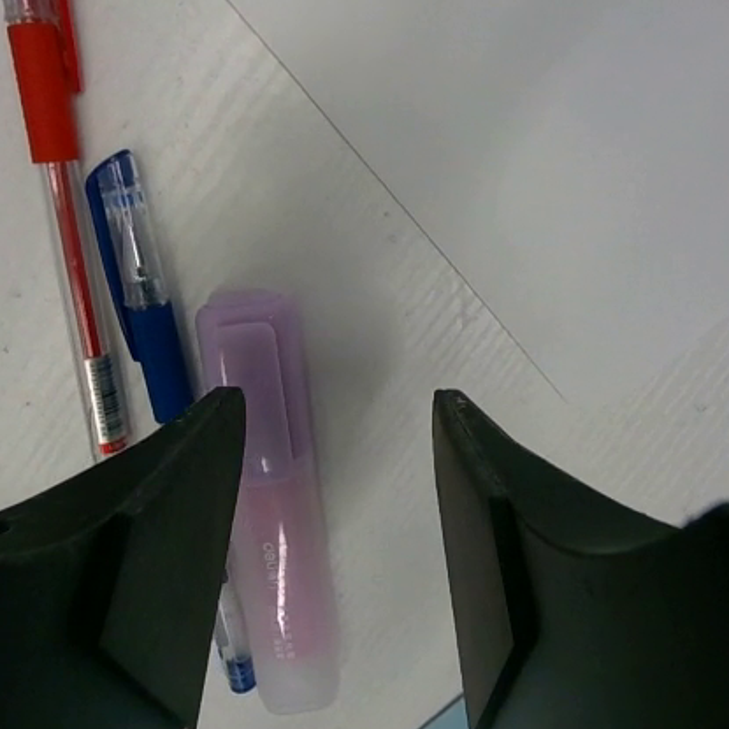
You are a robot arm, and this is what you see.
**Question:** Which half of the frame is the better place to drop a tool that must not touch the blue pen seen at (118, 209), right or left?
**Answer:** right

**Question:** To make space for a caption beside the blue pen seen at (118, 209), away from the translucent pink highlighter seen at (250, 341), should the image be padded on the right or left edge?
**Answer:** left

